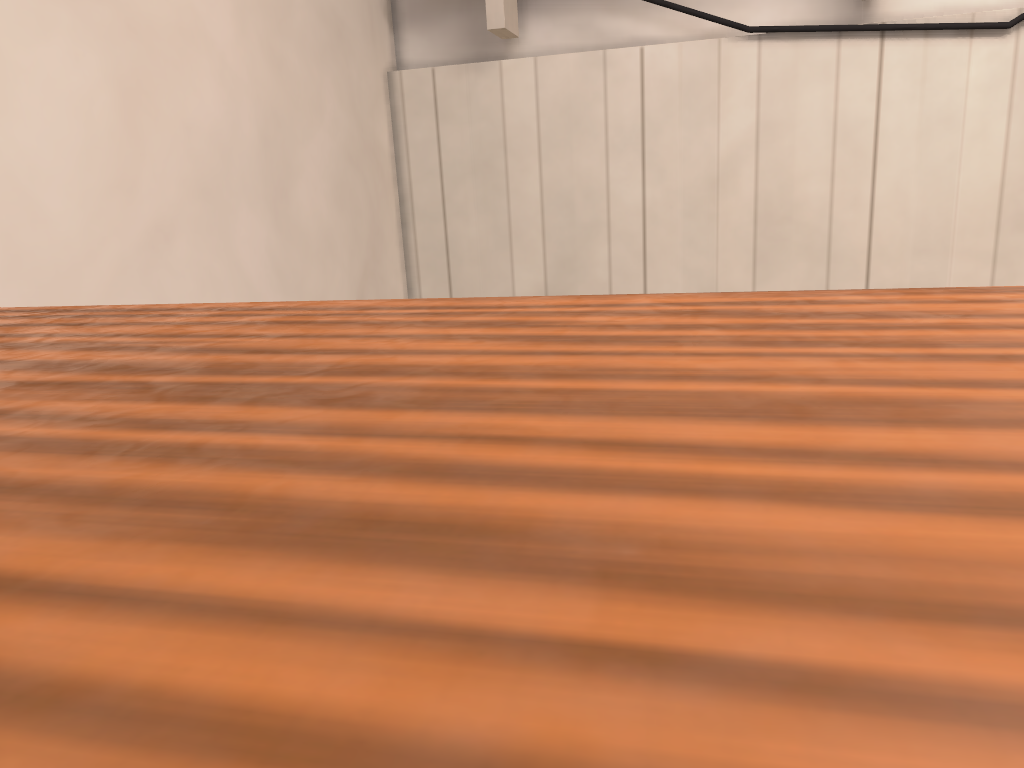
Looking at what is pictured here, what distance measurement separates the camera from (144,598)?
21.8 cm

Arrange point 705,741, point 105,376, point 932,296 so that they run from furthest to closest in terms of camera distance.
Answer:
1. point 932,296
2. point 105,376
3. point 705,741

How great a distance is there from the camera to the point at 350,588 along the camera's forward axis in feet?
0.712

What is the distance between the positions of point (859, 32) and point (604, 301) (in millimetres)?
1699

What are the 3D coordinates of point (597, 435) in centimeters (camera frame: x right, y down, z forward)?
(3.7, 2.2, 33.2)

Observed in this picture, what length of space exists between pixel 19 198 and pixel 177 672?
111.0cm

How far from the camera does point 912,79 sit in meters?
1.939

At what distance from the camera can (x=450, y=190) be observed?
2303mm

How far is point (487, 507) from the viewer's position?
265 mm

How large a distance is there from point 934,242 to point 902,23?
1.827 ft

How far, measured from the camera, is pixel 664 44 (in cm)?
205.6

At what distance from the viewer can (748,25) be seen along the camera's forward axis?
2.067 meters

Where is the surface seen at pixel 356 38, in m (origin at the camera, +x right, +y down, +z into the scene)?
(-0.419, -0.930, 2.060)

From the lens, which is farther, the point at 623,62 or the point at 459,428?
the point at 623,62

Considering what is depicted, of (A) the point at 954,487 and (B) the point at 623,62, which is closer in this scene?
(A) the point at 954,487

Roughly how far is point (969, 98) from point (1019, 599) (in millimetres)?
2150

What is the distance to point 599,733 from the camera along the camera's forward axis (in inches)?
6.09

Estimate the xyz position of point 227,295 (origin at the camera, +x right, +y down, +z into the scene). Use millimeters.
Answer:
(-564, -175, 1517)

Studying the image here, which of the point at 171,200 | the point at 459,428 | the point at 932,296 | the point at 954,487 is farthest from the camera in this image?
the point at 171,200

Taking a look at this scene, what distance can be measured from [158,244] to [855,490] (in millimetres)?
1320

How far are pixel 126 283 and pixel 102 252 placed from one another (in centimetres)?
6.7

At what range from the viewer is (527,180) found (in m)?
2.240

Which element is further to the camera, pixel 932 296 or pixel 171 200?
pixel 171 200
